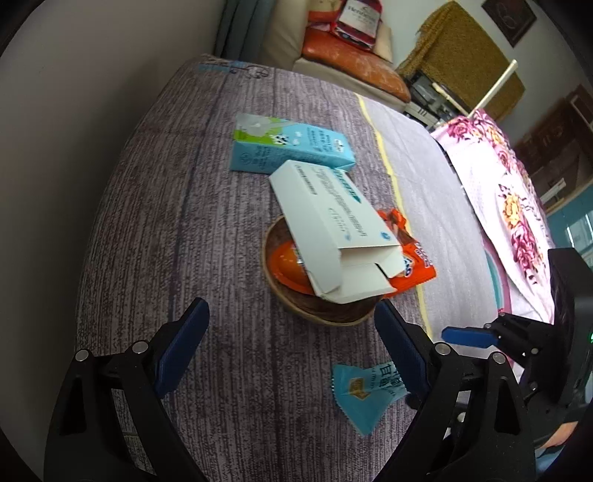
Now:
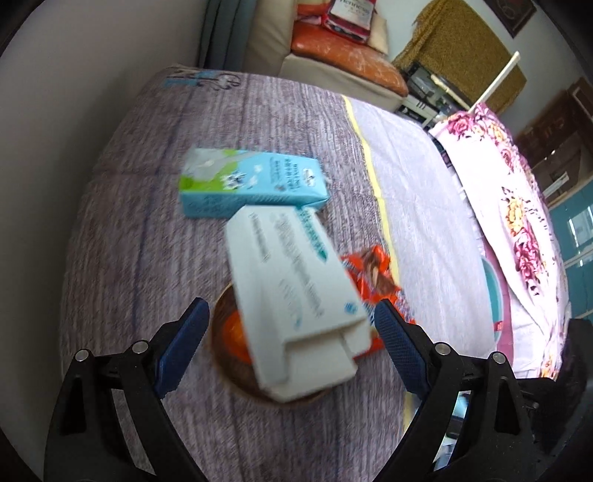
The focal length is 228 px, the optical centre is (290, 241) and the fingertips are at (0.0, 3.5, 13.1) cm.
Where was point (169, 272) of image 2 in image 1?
[216, 213]
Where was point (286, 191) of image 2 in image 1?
[323, 152]
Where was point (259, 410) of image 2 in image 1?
[299, 352]
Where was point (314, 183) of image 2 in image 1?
[344, 150]
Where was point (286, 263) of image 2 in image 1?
[330, 198]
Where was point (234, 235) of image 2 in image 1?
[282, 177]
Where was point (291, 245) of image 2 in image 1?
[332, 188]
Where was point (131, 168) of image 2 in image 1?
[176, 129]
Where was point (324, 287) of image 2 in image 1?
[362, 219]
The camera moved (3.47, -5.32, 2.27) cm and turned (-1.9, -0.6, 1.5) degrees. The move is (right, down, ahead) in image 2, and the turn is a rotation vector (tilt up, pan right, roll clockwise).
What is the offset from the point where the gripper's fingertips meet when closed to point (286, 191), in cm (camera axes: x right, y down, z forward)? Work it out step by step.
In image 1: (323, 152)
Lens distortion: too large to triangulate
Estimated depth: about 18.0 cm
Right of the camera = (x - centre x) * depth / focal length = (286 - 290) * 18.0 / 228 = -0.3 cm
Down from the camera = (y - centre y) * depth / focal length = (191 - 241) * 18.0 / 228 = -3.9 cm
Offset = (right, down, depth) - fingertips = (-0.3, -3.9, 18.0) - (0.0, 3.5, 13.1) = (-0.3, -7.4, 4.9) cm
Between the fingers? no
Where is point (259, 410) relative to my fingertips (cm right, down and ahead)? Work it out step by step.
In image 1: (299, 352)
Lens distortion: too large to triangulate
Estimated depth: about 14.2 cm
Right of the camera: about -2.4 cm
Down from the camera: about 13.3 cm
Offset = (right, down, depth) - fingertips = (-2.4, 13.3, 14.2) - (0.0, 3.5, 13.1) = (-2.4, 9.8, 1.1) cm
Between the fingers? no
